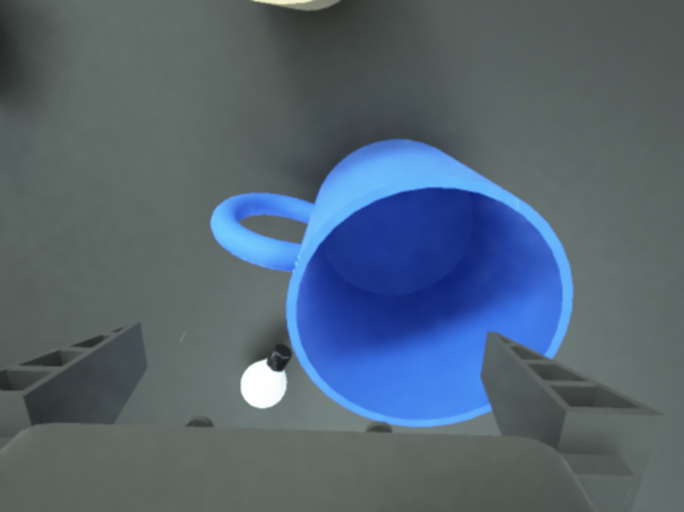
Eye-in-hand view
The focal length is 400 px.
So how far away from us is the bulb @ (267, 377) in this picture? The bulb @ (267, 377) sits about 9.2 inches away.
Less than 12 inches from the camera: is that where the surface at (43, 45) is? Yes
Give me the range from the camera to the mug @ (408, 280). The depth is 9.0 inches.
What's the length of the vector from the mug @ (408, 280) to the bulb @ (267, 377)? Around 3.9 inches, point to point.
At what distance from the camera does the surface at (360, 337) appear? Depth: 7.2 inches.
